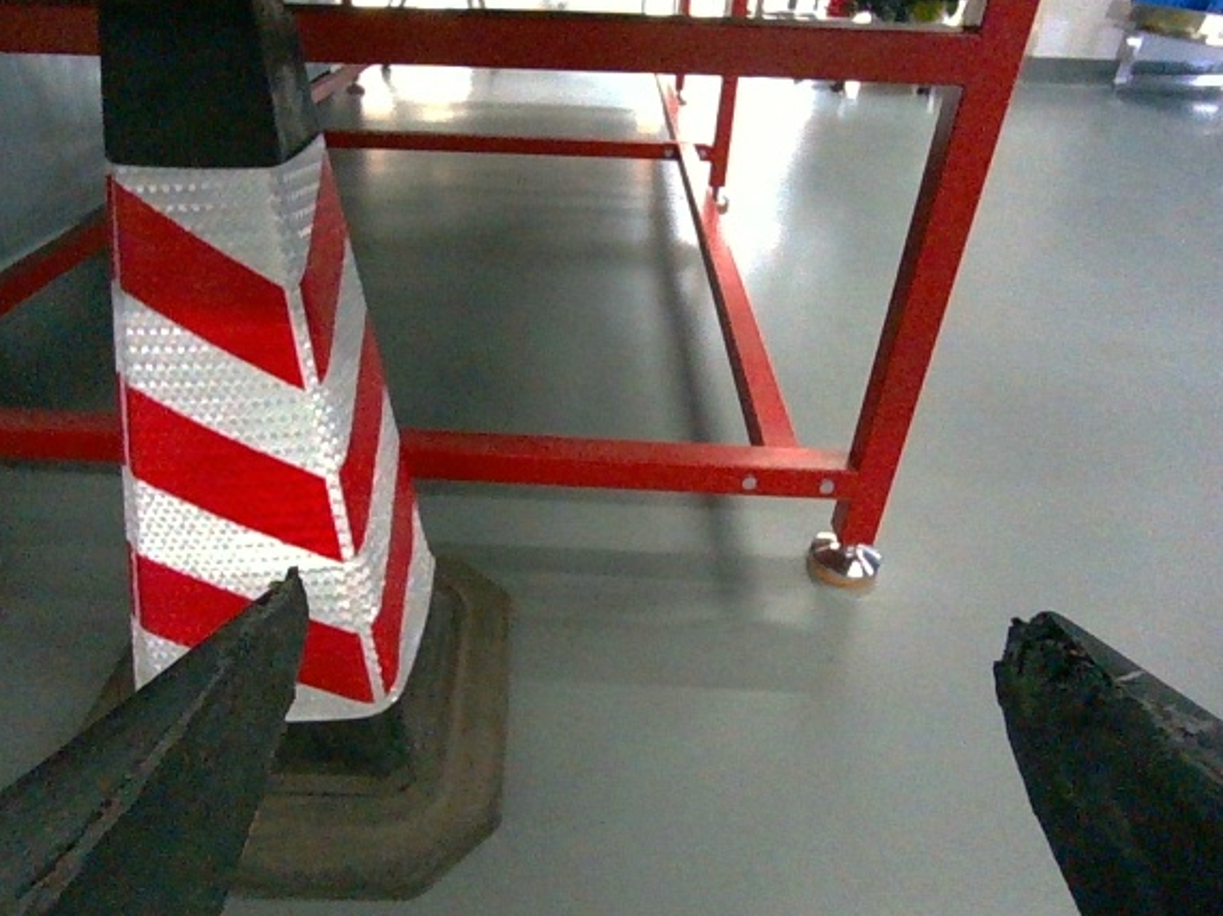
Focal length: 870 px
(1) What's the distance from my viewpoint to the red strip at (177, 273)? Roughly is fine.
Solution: Approx. 51 cm.
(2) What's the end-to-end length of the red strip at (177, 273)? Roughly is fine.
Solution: Approx. 12 cm.
